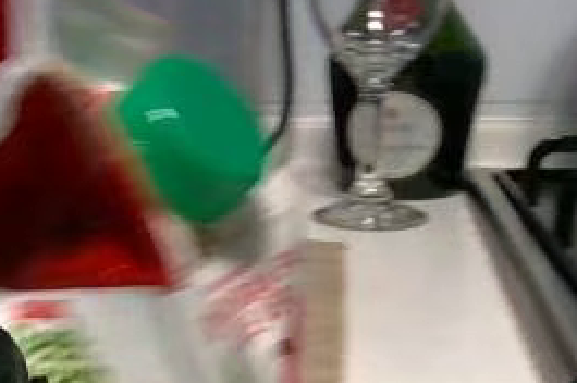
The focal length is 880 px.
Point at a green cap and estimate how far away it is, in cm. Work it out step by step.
Location: (190, 125)
Edge pixels: (158, 62), (235, 207)
Size in the image = sqrt((235 - 158)^2 + (207 - 62)^2) = 164 px
Real size ≈ 2.7 cm
Distance = focal length * real size / size in the image = 880 * 2.7 / 164 = 14.5 cm
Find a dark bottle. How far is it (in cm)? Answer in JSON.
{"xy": [427, 107], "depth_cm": 50.5}
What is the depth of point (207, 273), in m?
0.14
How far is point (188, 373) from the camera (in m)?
0.13
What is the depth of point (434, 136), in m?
0.51
